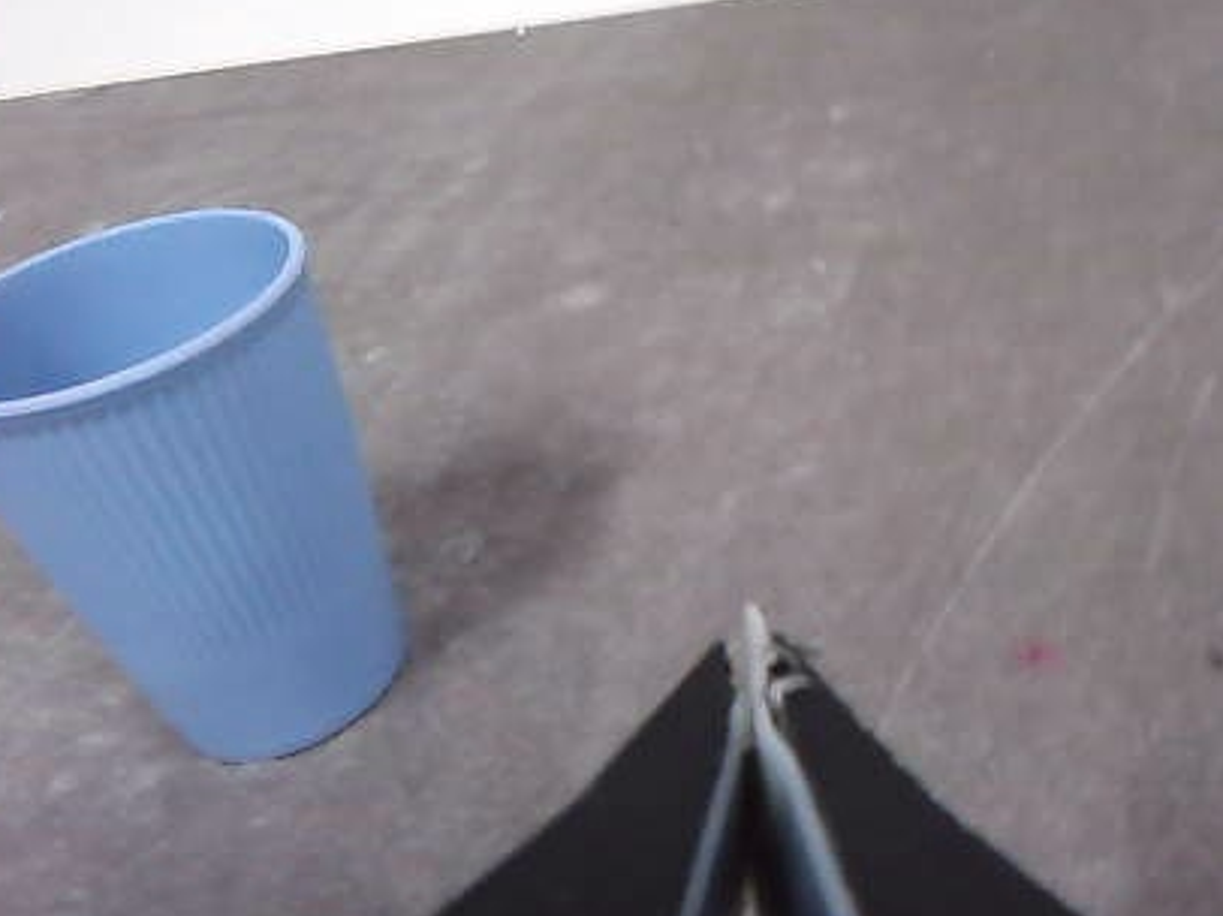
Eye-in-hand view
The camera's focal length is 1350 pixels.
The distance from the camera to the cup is 24.8 cm.
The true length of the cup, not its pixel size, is 12.0 cm.
